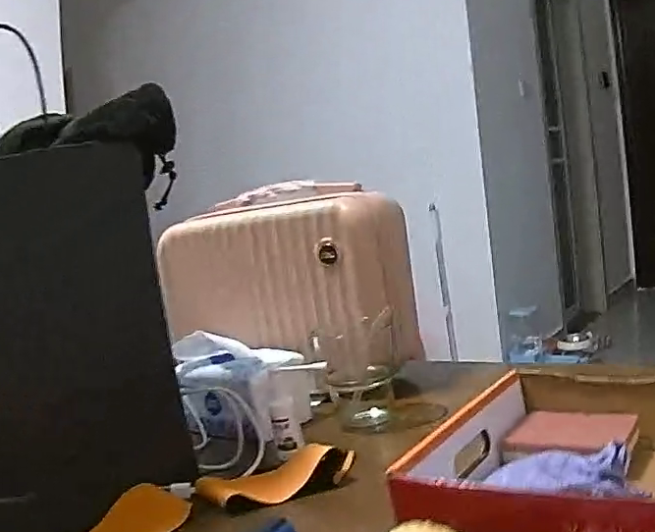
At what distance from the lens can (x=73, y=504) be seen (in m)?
0.571

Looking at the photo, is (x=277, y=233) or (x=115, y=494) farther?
(x=277, y=233)

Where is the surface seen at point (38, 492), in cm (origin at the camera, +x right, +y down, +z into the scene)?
(-24.7, 17.4, 55.2)

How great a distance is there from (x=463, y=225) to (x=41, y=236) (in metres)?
2.648

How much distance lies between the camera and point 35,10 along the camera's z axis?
281.6 centimetres

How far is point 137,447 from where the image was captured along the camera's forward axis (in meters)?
0.622

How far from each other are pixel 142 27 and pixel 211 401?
3746 mm

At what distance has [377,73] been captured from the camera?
3.193 metres

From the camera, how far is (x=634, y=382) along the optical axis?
559mm

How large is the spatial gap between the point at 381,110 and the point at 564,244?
136.6cm

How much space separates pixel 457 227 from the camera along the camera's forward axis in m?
3.100

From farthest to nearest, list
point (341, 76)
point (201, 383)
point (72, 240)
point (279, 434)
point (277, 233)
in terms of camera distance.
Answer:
point (341, 76) > point (277, 233) > point (201, 383) > point (279, 434) > point (72, 240)

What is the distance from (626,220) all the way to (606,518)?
4715mm

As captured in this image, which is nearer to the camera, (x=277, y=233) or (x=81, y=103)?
(x=277, y=233)

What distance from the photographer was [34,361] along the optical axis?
559 mm

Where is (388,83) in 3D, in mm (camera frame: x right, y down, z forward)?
(244, -806, 3169)

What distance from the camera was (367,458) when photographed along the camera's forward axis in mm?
664

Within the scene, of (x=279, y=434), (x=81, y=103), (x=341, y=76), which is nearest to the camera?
(x=279, y=434)

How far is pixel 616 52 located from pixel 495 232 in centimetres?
232.7

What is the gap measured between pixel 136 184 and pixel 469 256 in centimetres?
258.2

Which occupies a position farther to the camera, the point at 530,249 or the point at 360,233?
the point at 530,249

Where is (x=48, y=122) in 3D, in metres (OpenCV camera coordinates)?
(-0.264, -0.136, 0.639)

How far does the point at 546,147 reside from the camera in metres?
3.617
